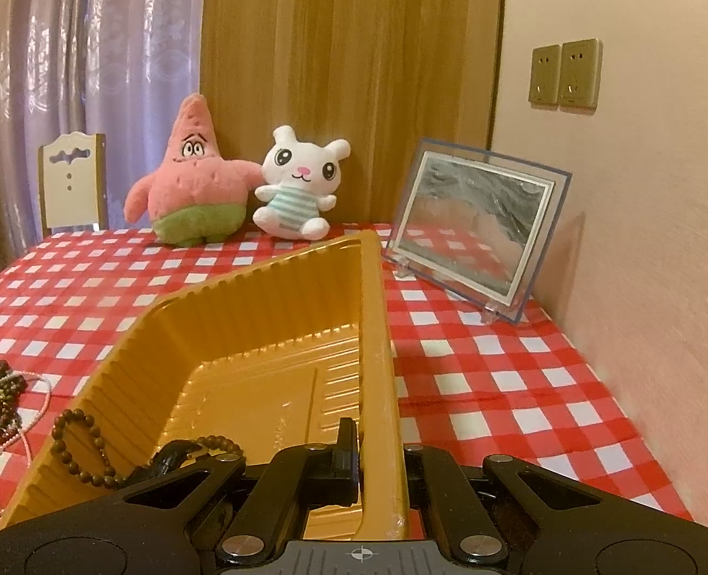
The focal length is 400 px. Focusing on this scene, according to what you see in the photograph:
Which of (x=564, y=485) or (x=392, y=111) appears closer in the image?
(x=564, y=485)

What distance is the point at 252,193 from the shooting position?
624 mm

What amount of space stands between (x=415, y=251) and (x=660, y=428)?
35.3 cm

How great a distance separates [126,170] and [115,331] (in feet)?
4.398

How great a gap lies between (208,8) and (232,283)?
555 mm

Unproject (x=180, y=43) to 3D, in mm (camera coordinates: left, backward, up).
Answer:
(662, -1258, 961)

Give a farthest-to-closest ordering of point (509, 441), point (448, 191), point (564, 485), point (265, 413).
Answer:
point (448, 191), point (509, 441), point (265, 413), point (564, 485)

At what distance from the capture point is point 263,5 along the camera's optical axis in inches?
21.35

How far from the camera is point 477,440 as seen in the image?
27.0cm

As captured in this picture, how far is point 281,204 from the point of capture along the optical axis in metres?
0.590

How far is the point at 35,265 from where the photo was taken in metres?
0.533

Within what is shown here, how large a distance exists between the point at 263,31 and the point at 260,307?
524mm

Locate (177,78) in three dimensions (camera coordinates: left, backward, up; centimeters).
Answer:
(67.7, -131.1, 82.5)

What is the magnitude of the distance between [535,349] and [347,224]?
41.3cm

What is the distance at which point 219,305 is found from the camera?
297mm

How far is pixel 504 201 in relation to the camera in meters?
0.420

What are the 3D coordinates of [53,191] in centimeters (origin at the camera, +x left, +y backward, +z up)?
(126.2, -133.8, 44.8)

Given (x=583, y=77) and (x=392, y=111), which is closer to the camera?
(x=583, y=77)

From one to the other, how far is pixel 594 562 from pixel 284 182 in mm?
600

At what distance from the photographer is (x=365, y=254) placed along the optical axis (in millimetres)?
241

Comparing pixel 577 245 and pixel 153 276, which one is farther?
pixel 153 276

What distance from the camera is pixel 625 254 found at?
0.318 m

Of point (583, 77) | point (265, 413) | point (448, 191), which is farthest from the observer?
point (448, 191)
